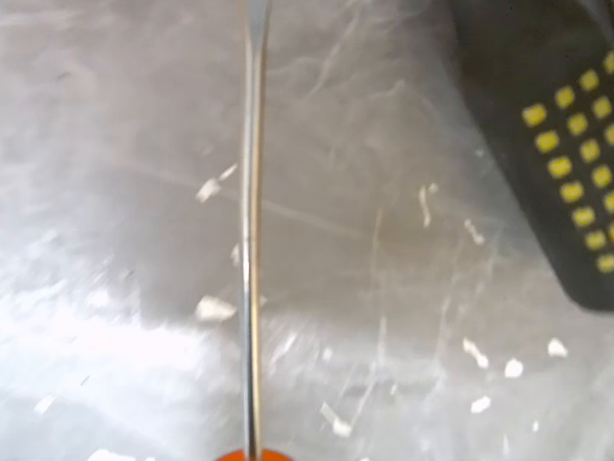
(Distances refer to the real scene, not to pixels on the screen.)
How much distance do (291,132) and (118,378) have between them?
77 mm

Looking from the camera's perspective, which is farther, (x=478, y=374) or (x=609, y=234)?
(x=478, y=374)

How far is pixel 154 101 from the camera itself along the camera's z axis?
0.11m

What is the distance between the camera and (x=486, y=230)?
14.1cm

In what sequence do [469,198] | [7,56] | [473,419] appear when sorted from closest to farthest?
[7,56], [469,198], [473,419]

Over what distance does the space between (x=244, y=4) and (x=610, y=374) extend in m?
0.14

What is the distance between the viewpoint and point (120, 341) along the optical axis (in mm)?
129

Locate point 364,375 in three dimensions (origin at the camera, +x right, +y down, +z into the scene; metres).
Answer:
(0.015, 0.039, 0.147)

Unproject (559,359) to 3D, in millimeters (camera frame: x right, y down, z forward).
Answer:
(72, 35, 158)

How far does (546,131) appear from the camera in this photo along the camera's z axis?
0.11 meters

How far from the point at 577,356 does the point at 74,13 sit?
0.16 metres

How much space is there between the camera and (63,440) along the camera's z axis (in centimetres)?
13.4

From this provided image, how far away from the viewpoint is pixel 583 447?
0.17 metres

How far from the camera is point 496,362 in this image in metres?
0.15

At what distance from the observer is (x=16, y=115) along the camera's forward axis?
0.356 ft

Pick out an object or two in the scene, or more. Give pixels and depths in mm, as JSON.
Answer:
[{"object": "black-and-yellow screwdriver", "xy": [553, 99], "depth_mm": 106}]

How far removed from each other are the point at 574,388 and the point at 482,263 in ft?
0.17

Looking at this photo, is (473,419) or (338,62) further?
(473,419)
